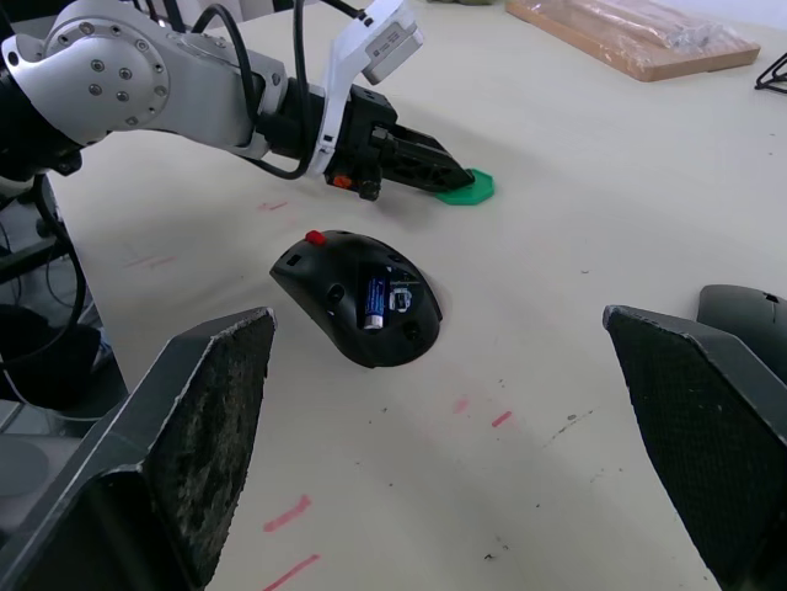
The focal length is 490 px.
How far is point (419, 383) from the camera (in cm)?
23.8
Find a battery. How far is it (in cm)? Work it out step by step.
Location: (375, 289)
Opposite edges: (373, 329), (376, 277)
Size in pixels = sqrt((376 - 373)**2 + (329 - 277)**2) = 52 px
True size ~ 2.7 cm
Depth = focal length * true size / size in pixels = 490 * 2.7 / 52 = 25.4 cm
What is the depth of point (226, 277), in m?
0.305
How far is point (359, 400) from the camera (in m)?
0.234
